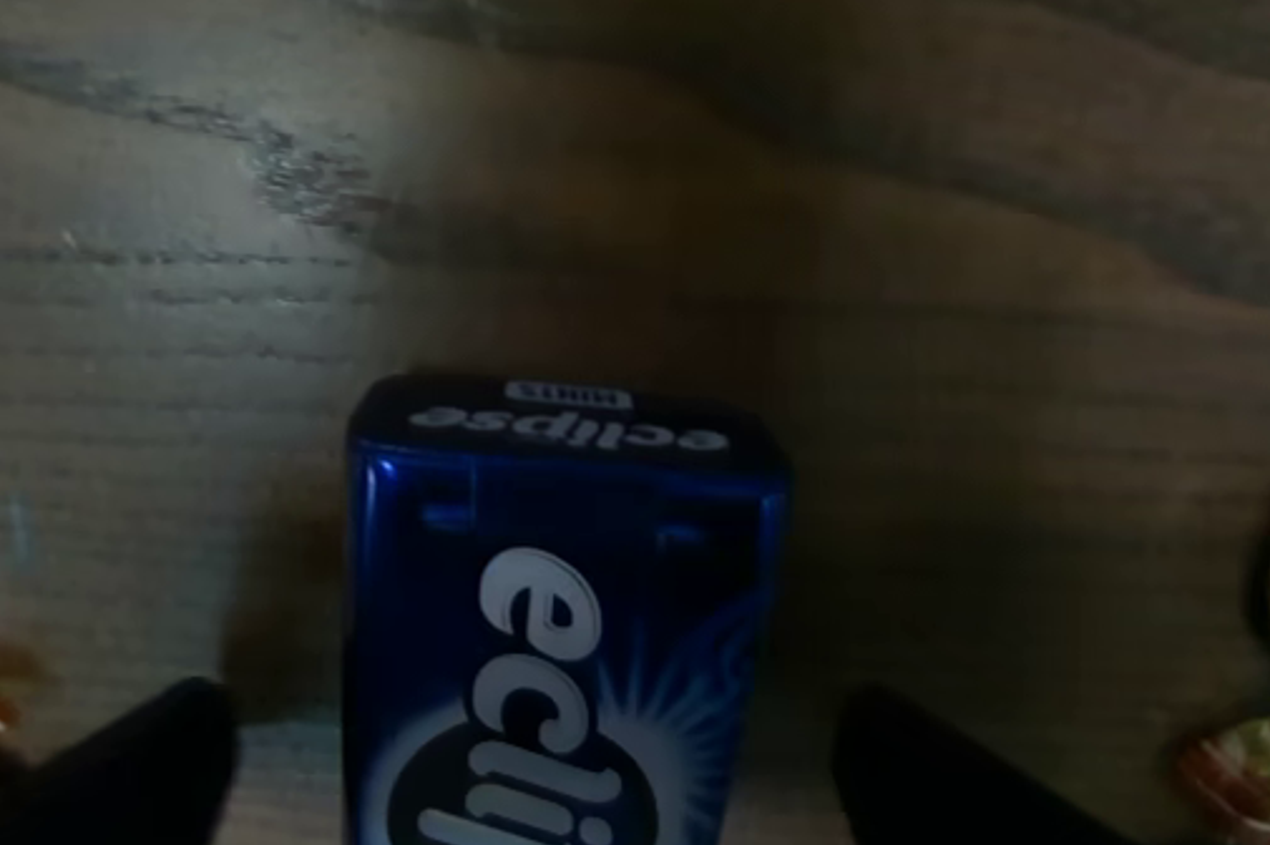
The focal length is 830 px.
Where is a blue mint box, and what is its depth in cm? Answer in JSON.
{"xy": [559, 594], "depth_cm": 7.2}
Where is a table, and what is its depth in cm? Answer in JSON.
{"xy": [51, 267], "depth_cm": 8.8}
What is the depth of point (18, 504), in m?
0.096
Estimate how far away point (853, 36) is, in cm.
8.0
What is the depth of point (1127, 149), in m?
0.083
